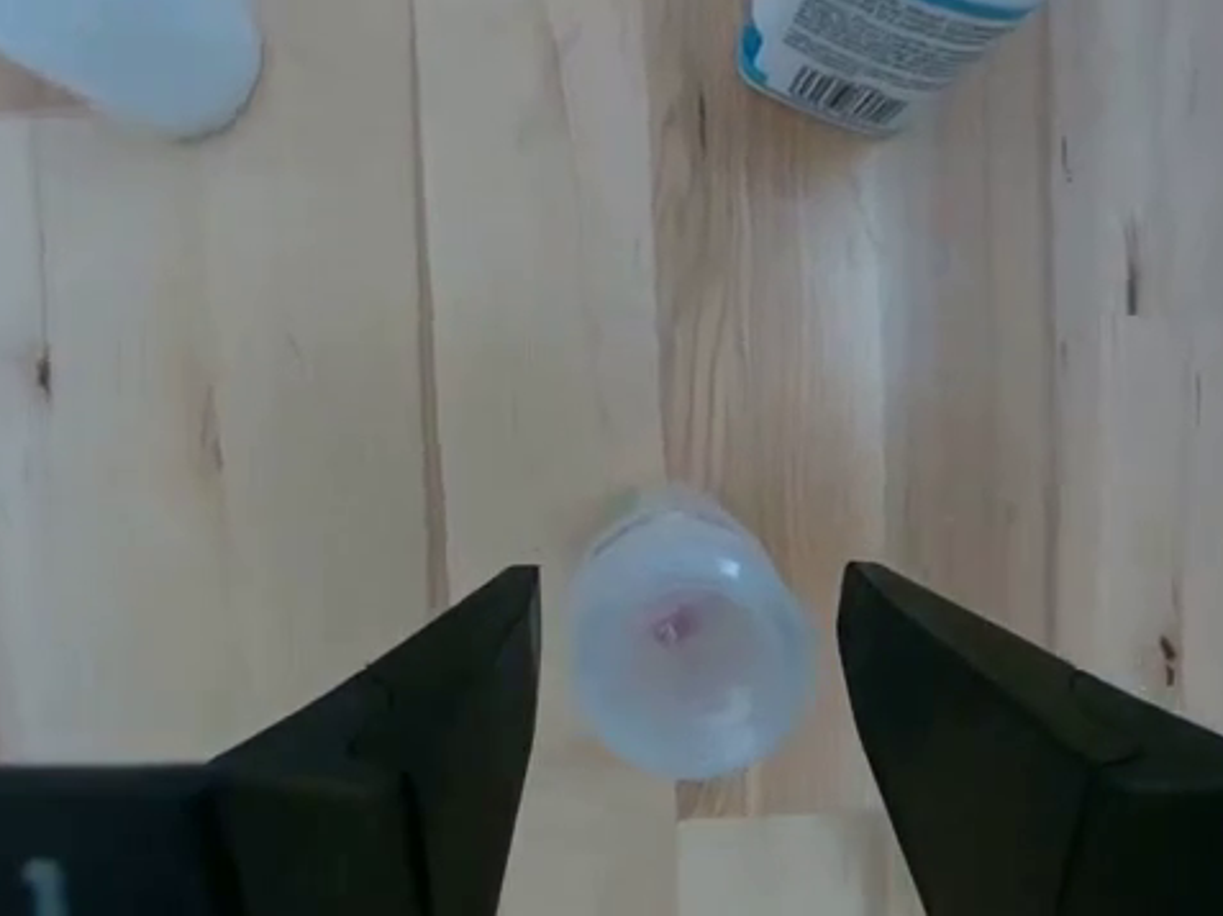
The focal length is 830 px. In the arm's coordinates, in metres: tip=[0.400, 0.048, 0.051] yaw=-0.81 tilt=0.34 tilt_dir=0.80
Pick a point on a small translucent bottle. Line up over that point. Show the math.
Small translucent bottle: pixel (680, 642)
Spot straight below the gripper: (692, 598)
Gap right in the image ≈ -0.002 m
Gap up in the image ≈ -0.005 m
Image right, in the arm's axes = (cos(yaw), sin(yaw)) = (cos(-0.81), sin(-0.81)) = (0.689, -0.724)
Image up, in the arm's axes = (-sin(yaw), cos(yaw)) = (0.724, 0.689)
Move = gap right × image right + gap up × image up = -0.002 × (0.689, -0.724) + (-0.005) × (0.724, 0.689) = (-0.005, -0.002) m
New position = tip + move = (0.400, 0.048) + (-0.005, -0.002) = (0.395, 0.046) m
Distance to move = √((-0.005)² + (-0.002)²) = 0.005 m
Lined up before the move (within 0.02 m)? 0.005 < 0.02, so yes
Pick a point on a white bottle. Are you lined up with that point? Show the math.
White bottle: pixel (96, 52)
Spot straight below the gripper: (692, 598)
Gap right in the image ≈ -0.085 m
Gap up in the image ≈ 0.076 m
Image right, in the arm's axes = (cos(yaw), sin(yaw)) = (cos(-0.81), sin(-0.81)) = (0.689, -0.724)
Image up, in the arm's axes = (-sin(yaw), cos(yaw)) = (0.724, 0.689)
Move = gap right × image right + gap up × image up = -0.085 × (0.689, -0.724) + 0.076 × (0.724, 0.689) = (-0.004, 0.114) m
New position = tip + move = (0.400, 0.048) + (-0.004, 0.114) = (0.396, 0.162) m
Distance to move = √((-0.004)² + 0.114²) = 0.114 m
Lined up (within 0.02 m)? 0.114 ≥ 0.02, so no
